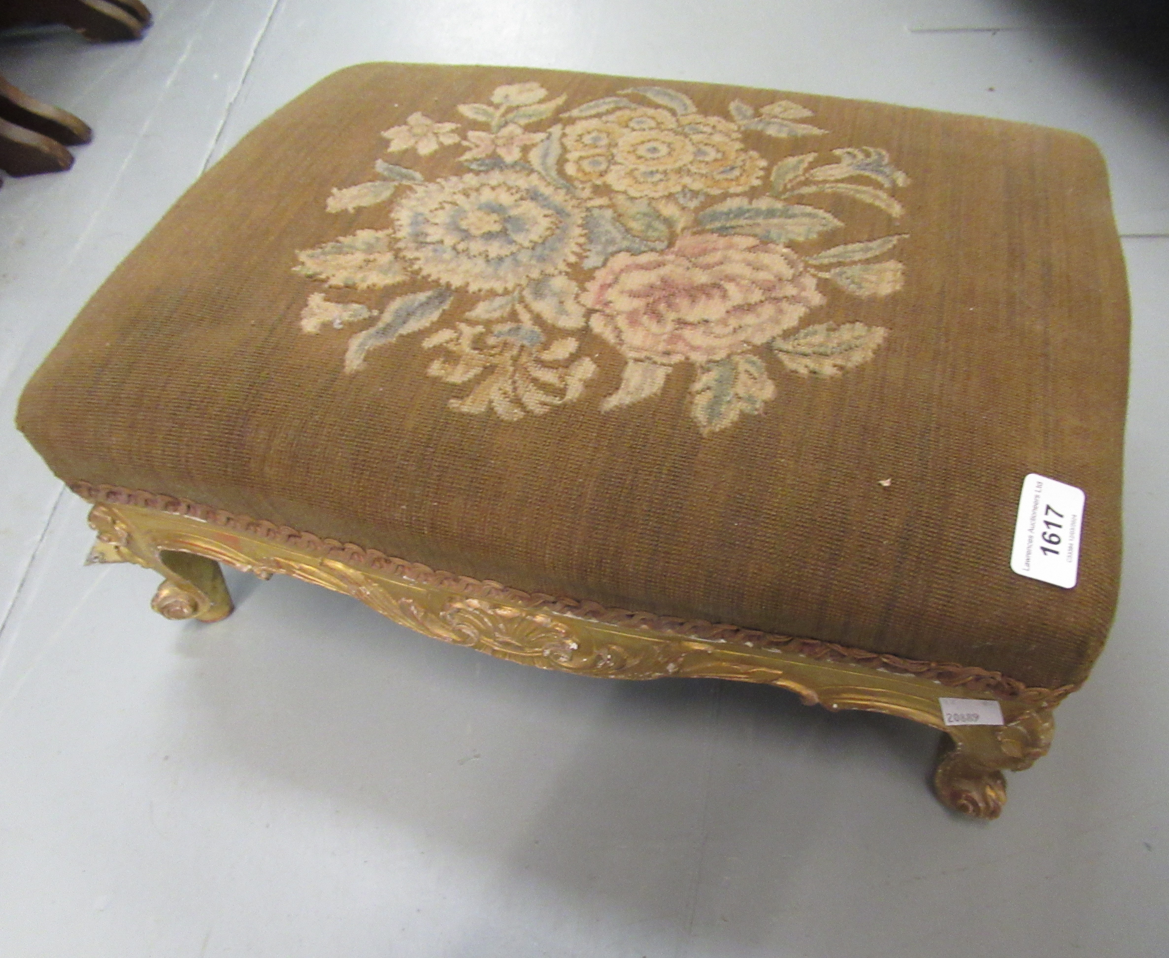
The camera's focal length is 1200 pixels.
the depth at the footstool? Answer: 0.372 metres
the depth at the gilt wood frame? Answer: 0.393 metres
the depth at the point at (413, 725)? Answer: 0.472 metres
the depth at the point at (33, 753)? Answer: 0.475 metres
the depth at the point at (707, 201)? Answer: 0.430 metres
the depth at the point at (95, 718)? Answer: 0.483 metres
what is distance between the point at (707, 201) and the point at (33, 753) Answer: 0.338 metres
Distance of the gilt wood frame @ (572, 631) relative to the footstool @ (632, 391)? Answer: 0.082 metres
